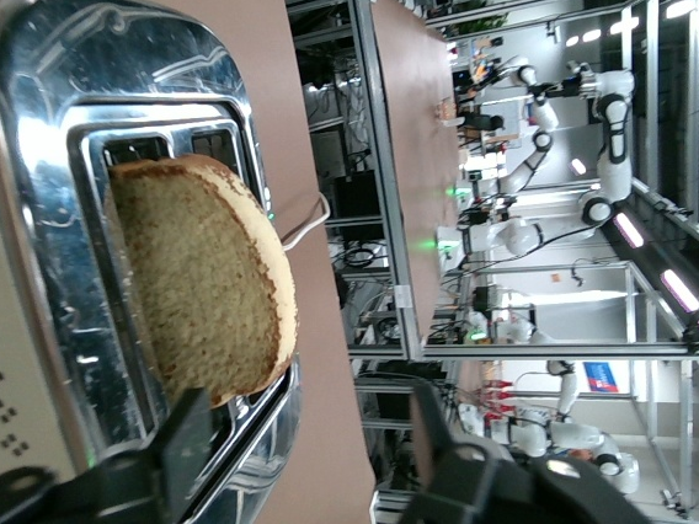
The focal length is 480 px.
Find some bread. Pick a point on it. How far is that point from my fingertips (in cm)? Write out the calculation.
Where the fingertips would meet: pixel (311, 404), depth ≈ 16.4 cm
Bread: pixel (198, 278), depth ≈ 18.1 cm
Forward = object depth − fingertip depth = 18.1 − 16.4 = 1.7 cm
Right of the fingertips ≈ -4.4 cm
Down from the fingertips ≈ -4.2 cm
Total distance = √(forward² + right² + down²) = √(1.7² + (-4.4)² + (-4.2)²) = 6.3 cm
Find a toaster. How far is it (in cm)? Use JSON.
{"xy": [57, 180], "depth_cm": 14.5}
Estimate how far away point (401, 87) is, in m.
1.671
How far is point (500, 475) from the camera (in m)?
0.109
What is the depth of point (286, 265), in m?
0.189
